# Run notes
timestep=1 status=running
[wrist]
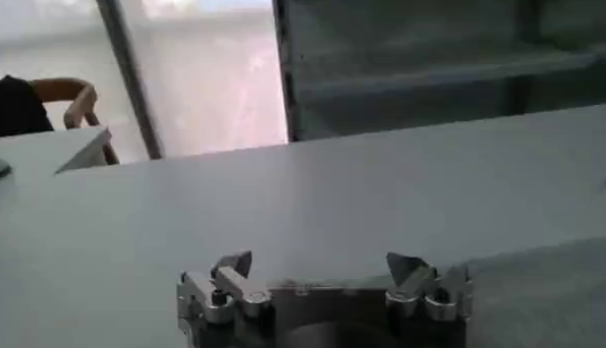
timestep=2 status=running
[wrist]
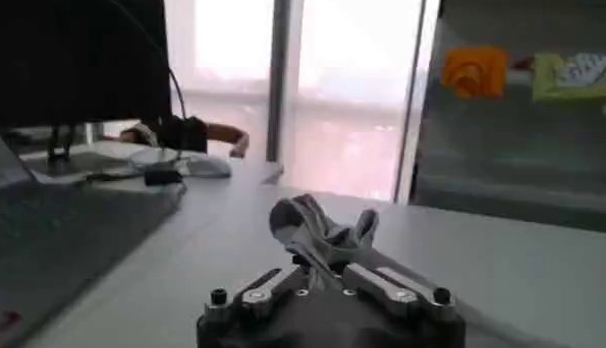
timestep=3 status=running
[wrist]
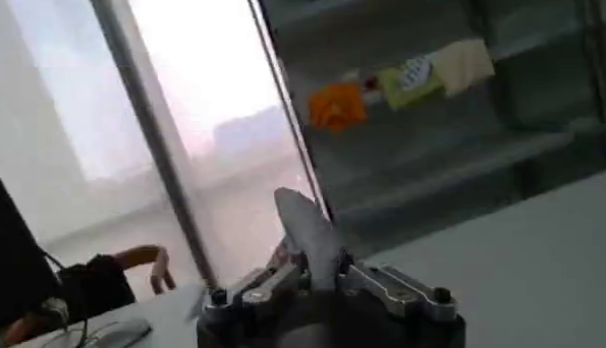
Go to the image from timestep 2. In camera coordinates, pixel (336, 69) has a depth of 171.9cm.
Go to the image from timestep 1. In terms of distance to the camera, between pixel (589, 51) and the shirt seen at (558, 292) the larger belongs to pixel (589, 51).
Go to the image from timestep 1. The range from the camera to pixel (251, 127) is 162.5cm.
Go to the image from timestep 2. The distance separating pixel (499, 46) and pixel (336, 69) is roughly 71.9cm.
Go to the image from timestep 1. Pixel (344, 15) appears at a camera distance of 123.0cm.
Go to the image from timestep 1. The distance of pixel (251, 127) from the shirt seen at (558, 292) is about 149.5cm.
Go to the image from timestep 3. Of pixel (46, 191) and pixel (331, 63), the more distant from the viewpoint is pixel (46, 191).
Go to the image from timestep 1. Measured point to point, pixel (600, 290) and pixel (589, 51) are 114.0cm apart.
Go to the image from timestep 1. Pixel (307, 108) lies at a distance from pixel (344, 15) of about 36.4cm.
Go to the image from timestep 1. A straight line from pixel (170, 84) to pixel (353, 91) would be 95.5cm long.
